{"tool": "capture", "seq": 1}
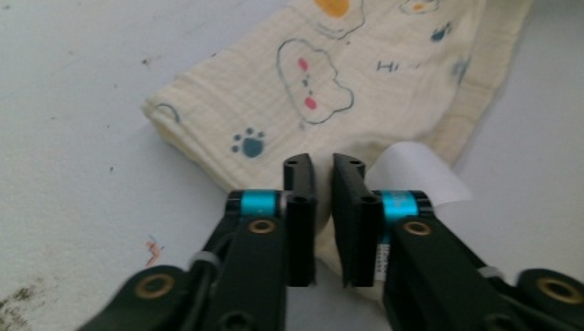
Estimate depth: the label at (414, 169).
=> about 12.8 cm
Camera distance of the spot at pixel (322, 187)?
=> about 10.5 cm
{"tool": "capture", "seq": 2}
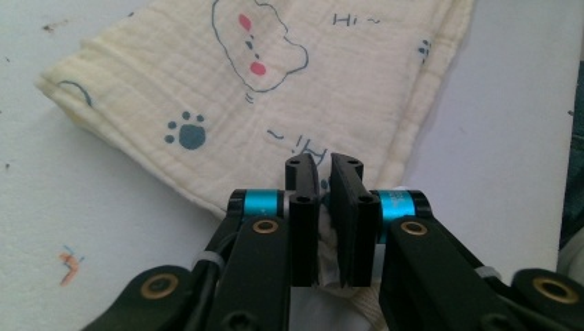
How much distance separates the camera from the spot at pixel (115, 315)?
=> about 4.9 cm
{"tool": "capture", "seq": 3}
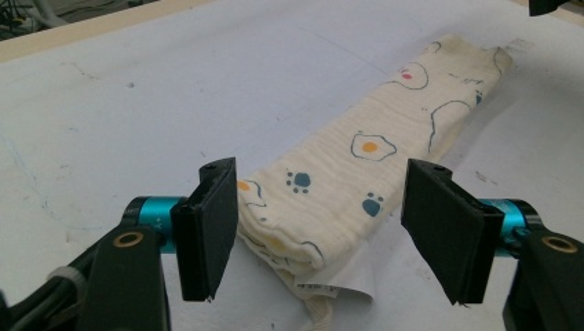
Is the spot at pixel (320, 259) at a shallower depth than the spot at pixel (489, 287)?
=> yes
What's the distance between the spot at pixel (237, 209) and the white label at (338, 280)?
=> about 7.0 cm
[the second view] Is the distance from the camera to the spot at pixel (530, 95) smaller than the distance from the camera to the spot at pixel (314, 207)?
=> no
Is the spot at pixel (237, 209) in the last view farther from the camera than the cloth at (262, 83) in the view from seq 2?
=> no
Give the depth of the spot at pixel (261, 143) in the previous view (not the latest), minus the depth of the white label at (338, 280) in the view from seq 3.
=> -3.5 cm
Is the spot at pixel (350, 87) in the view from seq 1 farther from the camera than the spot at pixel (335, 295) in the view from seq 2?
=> yes
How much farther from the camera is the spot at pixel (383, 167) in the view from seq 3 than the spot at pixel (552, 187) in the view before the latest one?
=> 5.4 cm
